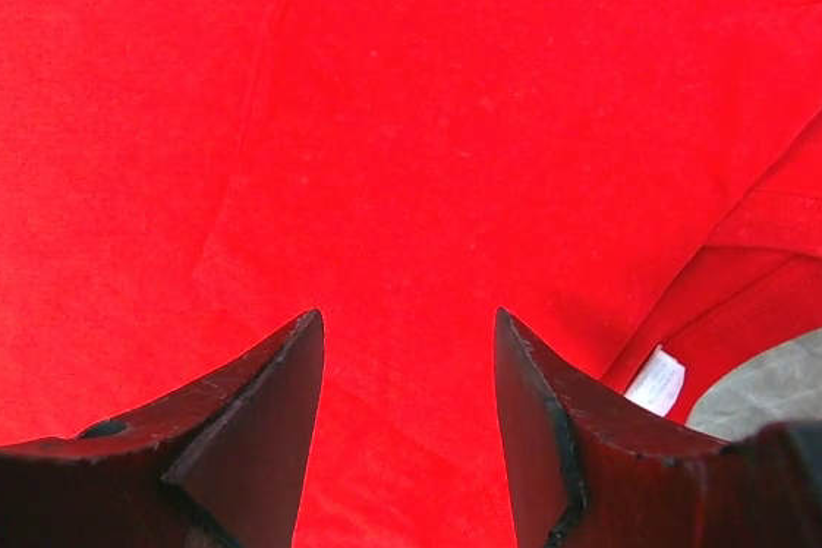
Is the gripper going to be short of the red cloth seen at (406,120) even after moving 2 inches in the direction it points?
Yes.
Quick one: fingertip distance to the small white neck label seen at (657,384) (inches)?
4.9
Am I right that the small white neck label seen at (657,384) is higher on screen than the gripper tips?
No.
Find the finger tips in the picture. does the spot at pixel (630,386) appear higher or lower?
Lower.
